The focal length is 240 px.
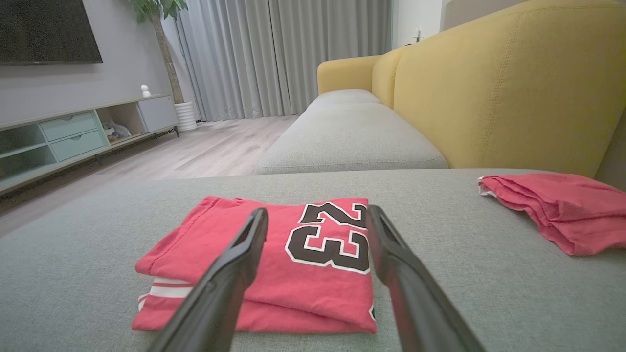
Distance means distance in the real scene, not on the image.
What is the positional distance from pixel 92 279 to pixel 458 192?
1.580 feet

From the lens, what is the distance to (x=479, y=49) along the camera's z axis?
53.7 cm

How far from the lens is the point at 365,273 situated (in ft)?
0.67

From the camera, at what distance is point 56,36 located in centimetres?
176.1

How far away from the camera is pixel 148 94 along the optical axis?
263.2cm

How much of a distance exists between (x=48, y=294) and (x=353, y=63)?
2.81m

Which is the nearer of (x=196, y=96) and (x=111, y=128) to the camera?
(x=111, y=128)

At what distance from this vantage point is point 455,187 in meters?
0.37

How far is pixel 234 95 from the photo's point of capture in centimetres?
363.3

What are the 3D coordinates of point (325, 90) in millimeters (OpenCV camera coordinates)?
(138, -1170, 2677)

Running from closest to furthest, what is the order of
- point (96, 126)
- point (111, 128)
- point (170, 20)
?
point (96, 126)
point (111, 128)
point (170, 20)

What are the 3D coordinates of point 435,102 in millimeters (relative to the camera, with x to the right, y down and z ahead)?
(400, -304, 785)

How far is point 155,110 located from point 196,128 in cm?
76.2

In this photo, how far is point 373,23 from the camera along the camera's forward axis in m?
3.02

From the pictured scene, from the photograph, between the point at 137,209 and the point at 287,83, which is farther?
the point at 287,83

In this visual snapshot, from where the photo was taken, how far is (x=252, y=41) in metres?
3.27

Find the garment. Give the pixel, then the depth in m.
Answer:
[274,264], 0.215 m

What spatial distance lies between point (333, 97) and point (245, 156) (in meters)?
0.86
